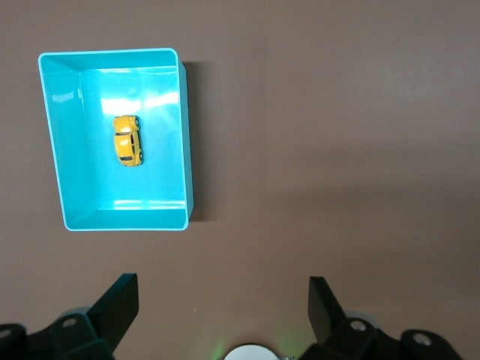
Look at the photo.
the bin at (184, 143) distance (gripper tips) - 40.3 centimetres.
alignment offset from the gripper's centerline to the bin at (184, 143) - Left 9.7 centimetres; up 10.2 centimetres.
